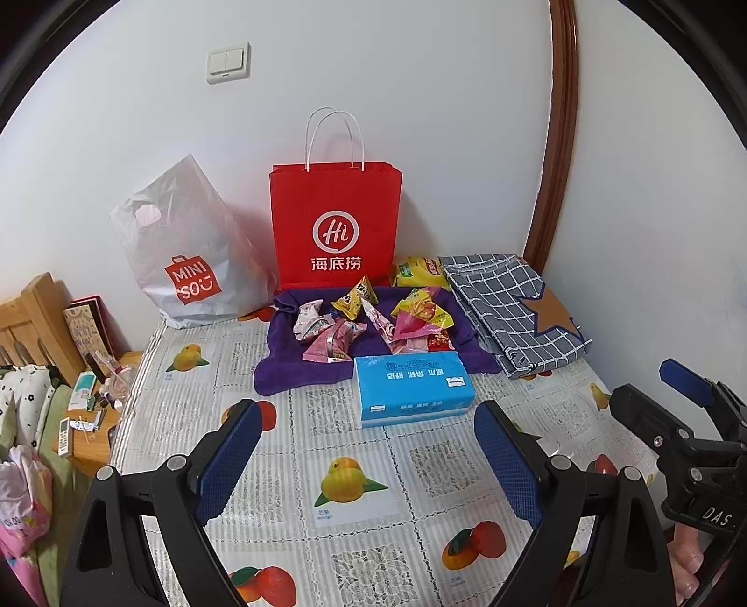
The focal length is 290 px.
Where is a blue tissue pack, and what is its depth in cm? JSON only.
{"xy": [403, 388], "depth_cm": 35.7}
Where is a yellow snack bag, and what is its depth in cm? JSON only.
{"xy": [348, 304], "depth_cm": 54.0}
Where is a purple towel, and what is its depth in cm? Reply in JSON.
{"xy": [284, 370], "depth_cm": 40.0}
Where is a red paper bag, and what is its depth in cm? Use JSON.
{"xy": [335, 214], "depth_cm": 48.0}
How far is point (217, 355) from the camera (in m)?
0.451
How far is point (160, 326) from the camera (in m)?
0.497
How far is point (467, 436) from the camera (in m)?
0.365
